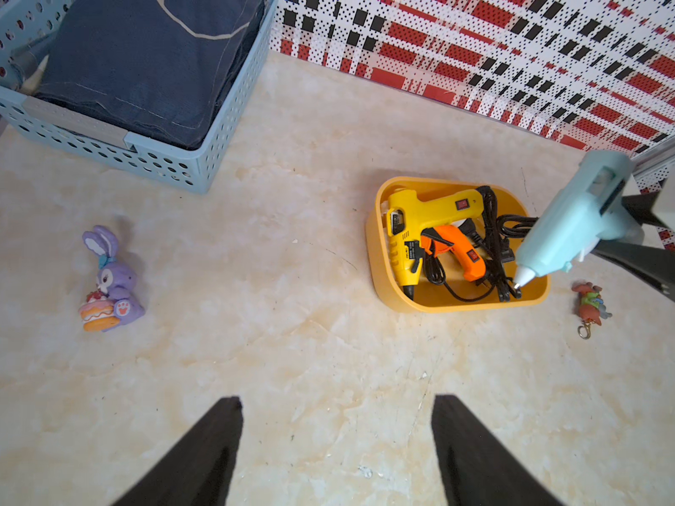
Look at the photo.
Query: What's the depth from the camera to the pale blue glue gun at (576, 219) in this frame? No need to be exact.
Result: Around 20 cm.
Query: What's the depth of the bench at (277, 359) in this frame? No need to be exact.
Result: Around 30 cm.
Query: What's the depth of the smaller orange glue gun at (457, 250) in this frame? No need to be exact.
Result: Around 37 cm.
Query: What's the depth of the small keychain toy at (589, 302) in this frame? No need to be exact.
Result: Around 46 cm.
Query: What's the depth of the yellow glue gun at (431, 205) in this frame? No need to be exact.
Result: Around 33 cm.
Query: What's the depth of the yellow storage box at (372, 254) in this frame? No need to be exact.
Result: Around 35 cm.
